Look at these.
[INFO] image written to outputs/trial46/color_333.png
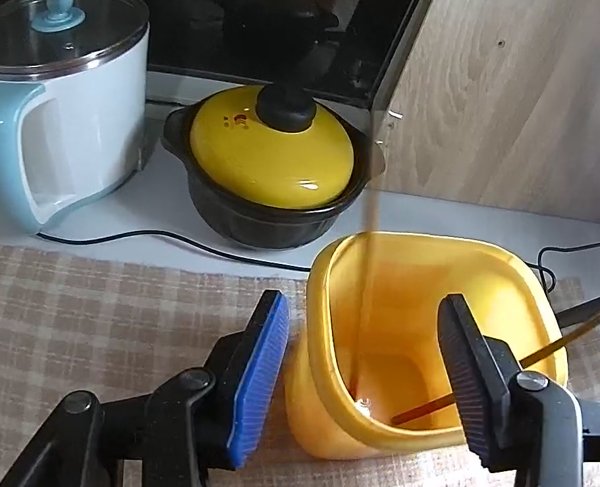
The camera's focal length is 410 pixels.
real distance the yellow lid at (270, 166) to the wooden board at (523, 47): 11 in
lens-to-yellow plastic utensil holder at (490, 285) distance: 9 in
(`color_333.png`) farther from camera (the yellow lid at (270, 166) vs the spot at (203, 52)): the spot at (203, 52)
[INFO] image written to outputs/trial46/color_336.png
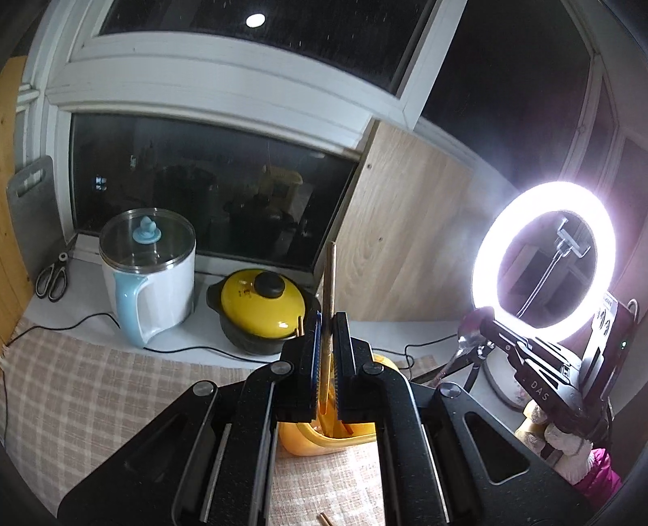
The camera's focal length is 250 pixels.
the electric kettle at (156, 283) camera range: 11 in
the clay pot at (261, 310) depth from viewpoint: 14 in
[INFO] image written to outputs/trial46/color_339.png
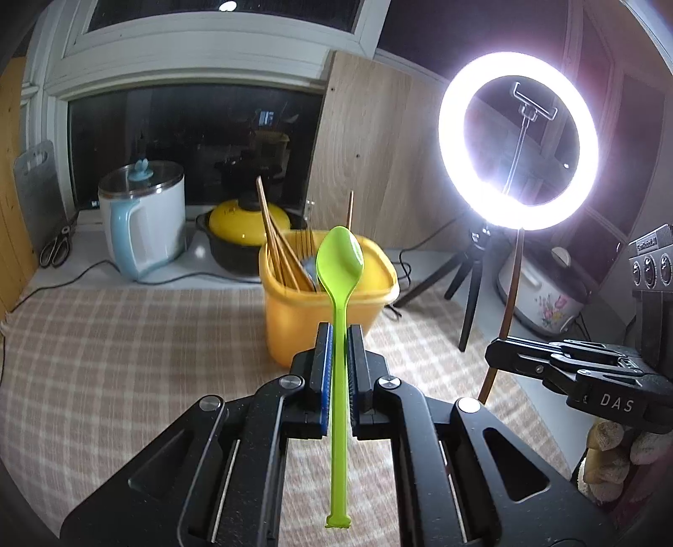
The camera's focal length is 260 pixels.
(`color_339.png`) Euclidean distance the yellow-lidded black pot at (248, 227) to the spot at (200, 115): 12 in
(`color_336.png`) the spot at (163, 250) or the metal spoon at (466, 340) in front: the metal spoon at (466, 340)
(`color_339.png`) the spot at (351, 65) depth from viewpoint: 15 in
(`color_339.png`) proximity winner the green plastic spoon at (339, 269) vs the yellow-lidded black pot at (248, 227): the green plastic spoon
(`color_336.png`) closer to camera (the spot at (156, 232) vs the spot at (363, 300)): the spot at (156, 232)
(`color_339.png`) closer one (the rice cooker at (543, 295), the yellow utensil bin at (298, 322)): the yellow utensil bin
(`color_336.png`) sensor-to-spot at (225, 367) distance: 14 in
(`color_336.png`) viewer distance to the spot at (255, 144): 16 in
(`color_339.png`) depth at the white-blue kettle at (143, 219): 12 in
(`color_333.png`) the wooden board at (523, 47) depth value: 13 in
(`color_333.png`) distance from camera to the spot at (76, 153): 11 in
